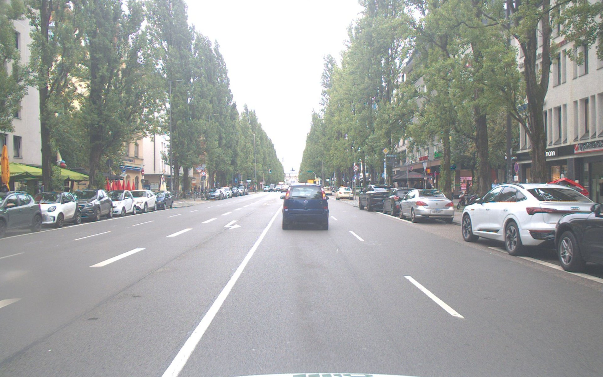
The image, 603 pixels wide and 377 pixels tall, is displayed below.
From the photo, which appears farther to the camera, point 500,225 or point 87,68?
point 87,68

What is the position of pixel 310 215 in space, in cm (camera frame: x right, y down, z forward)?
(14, 99, 1735)

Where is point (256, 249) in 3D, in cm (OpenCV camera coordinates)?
(-121, 148, 1222)

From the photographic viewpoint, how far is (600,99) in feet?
97.5

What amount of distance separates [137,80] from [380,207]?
22.5 meters

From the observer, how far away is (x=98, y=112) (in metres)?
38.9

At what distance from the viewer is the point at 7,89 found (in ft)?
84.1

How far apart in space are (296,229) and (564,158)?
23.7m

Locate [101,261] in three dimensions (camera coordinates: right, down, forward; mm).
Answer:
(-4373, 1540, 10815)

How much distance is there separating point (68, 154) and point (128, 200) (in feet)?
75.8

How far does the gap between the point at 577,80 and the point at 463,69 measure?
1476cm

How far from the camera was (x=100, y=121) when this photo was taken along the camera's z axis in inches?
1545

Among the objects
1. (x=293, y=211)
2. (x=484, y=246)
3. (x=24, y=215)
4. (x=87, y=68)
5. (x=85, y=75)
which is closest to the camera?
(x=484, y=246)

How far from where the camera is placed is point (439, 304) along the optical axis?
668 cm

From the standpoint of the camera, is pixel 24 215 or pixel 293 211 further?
pixel 24 215

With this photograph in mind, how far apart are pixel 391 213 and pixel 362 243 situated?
605 inches

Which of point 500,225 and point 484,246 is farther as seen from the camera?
point 484,246

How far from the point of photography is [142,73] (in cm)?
4412

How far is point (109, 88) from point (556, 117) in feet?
109

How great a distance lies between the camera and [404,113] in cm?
3662

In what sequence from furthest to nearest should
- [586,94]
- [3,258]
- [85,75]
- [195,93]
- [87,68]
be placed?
[195,93], [87,68], [85,75], [586,94], [3,258]

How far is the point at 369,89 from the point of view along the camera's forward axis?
55.6 metres

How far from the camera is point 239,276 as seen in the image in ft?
28.2
